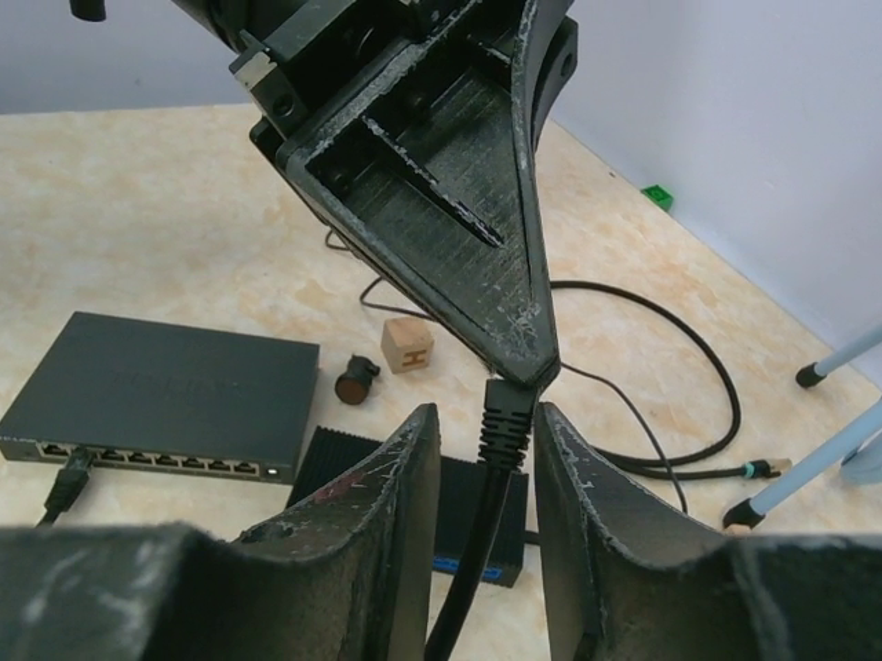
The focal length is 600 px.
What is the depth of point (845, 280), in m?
0.636
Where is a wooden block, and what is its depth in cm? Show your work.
Position in the image: (408, 340)
Edge pixels: (402, 318), (413, 369)
Apparent size = √((413 - 402)² + (369 - 318)²) = 52 px
Real size ≈ 4.0 cm
Depth = focal length · real size / apparent size = 600 · 4.0 / 52 = 46.2 cm
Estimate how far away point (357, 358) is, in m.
0.441
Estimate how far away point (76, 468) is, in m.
0.326
